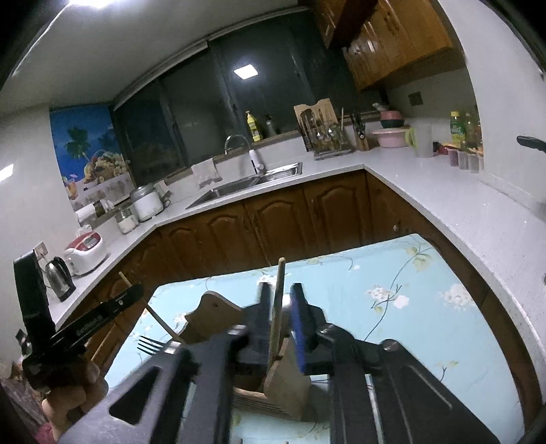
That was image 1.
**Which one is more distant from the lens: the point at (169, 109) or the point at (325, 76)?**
Probably the point at (169, 109).

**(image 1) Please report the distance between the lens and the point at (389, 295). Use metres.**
0.33m, roughly.

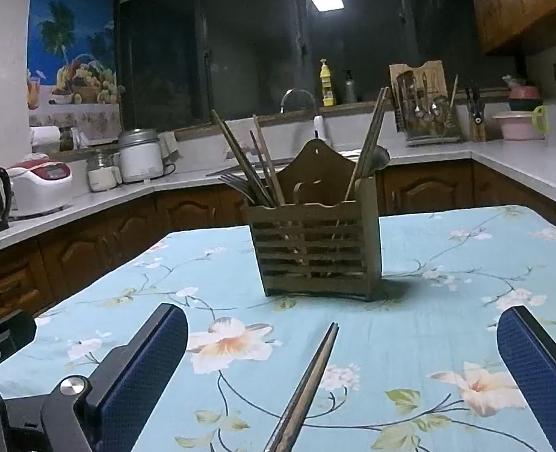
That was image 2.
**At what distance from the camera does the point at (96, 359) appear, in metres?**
It's roughly 0.36m from the lens.

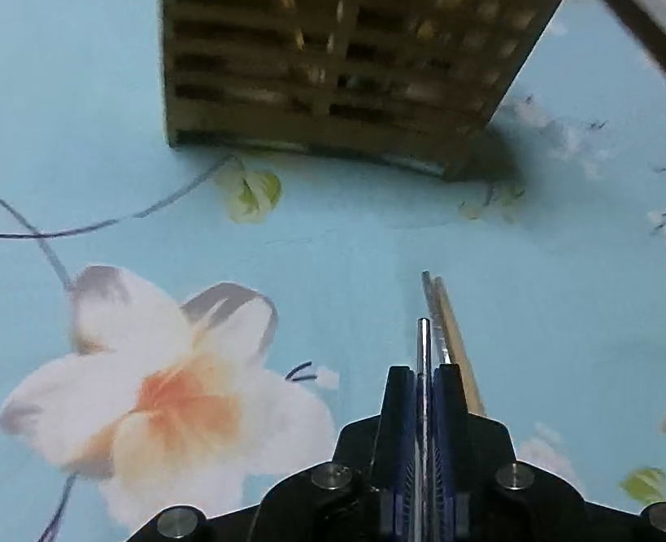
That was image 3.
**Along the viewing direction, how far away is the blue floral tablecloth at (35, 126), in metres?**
Close to 0.20m.

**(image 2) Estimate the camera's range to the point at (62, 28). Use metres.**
About 1.78m from the camera.

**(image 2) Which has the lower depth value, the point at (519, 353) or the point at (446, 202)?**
The point at (519, 353), I think.

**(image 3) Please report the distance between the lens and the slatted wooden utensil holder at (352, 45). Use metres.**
Looks like 0.18m.

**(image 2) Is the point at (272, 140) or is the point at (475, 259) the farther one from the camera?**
The more distant is the point at (272, 140).

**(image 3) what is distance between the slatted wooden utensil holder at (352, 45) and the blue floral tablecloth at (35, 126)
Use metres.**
roughly 0.15m

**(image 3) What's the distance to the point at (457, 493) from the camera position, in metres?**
0.07m from the camera.

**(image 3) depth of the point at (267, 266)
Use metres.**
About 0.19m.

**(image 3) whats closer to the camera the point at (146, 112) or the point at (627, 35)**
The point at (146, 112) is nearer the lens.

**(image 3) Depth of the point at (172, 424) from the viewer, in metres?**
Somewhere near 0.15m.

